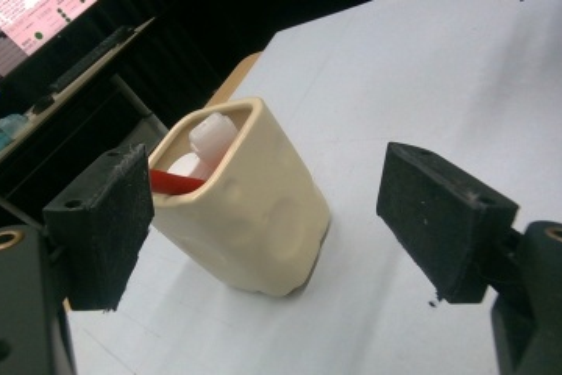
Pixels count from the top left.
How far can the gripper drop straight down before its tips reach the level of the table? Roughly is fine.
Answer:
Approx. 0.13 meters.
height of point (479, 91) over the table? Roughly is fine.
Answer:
Approx. 0.00 meters.
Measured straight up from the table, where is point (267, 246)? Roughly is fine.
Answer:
Approx. 0.06 meters.
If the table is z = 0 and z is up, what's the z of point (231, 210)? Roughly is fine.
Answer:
Approx. 0.09 meters.
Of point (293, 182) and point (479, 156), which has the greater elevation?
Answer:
Point (293, 182).
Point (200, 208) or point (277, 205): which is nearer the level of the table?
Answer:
Point (277, 205).
